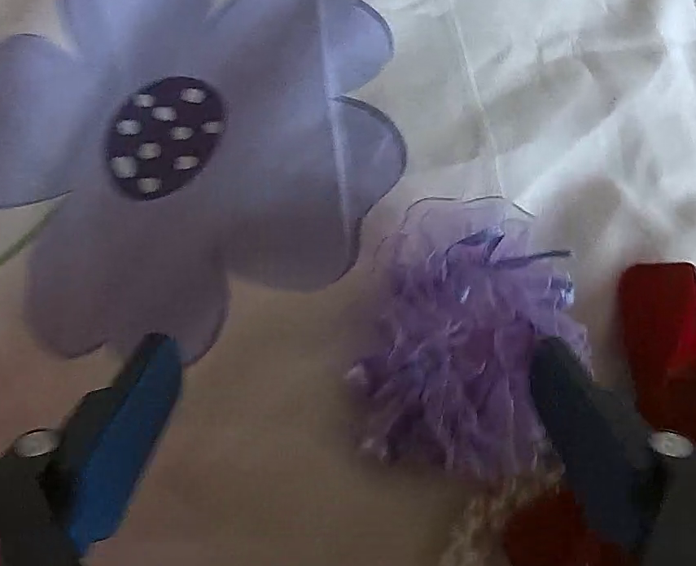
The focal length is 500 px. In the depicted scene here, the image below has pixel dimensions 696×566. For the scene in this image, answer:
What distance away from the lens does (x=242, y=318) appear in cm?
15.4

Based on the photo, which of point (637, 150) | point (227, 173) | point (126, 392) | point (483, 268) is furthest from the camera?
point (637, 150)

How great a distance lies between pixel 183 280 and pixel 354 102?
8.1 centimetres

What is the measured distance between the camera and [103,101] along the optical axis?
15.2cm

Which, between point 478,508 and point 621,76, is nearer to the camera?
point 478,508

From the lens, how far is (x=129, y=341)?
0.150 m

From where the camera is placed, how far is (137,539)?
135 millimetres

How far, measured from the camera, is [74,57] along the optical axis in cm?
14.4

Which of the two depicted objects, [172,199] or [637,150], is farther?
[637,150]

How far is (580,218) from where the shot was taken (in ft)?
0.561

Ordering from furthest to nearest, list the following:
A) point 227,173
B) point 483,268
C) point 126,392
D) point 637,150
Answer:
point 637,150
point 227,173
point 483,268
point 126,392

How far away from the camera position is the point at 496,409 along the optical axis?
12.8 cm

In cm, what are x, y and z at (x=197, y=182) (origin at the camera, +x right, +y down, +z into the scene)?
(-4.9, -3.2, 15.5)

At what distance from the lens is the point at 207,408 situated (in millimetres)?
147

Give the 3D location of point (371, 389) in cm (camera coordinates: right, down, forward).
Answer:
(0.7, 3.1, 14.5)

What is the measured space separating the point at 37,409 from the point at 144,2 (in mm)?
146

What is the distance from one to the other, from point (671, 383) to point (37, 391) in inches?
8.35

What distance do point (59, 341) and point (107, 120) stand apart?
7.7cm

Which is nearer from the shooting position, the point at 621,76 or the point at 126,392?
the point at 126,392

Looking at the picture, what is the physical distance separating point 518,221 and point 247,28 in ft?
0.386

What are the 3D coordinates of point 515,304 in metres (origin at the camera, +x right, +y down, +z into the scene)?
(0.046, 0.007, 0.134)

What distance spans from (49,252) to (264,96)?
0.091m

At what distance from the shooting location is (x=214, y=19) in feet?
0.515
